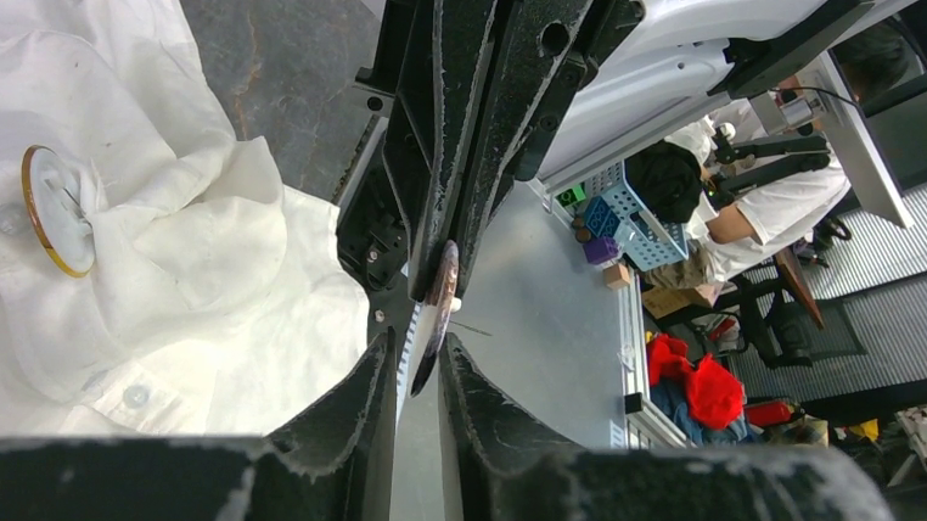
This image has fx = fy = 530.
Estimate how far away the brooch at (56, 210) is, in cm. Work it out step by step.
Physical size ≈ 4.1 cm
Endpoints: (37, 146), (77, 276)
Size in the image = √((77 - 37)² + (276 - 146)²) = 136 px
Distance from the camera = focal length · physical size / size in the image = 530 · 4.1 / 136 = 16.0 cm
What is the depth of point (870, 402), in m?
3.762
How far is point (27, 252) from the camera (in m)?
0.176
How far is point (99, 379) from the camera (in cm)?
20.7
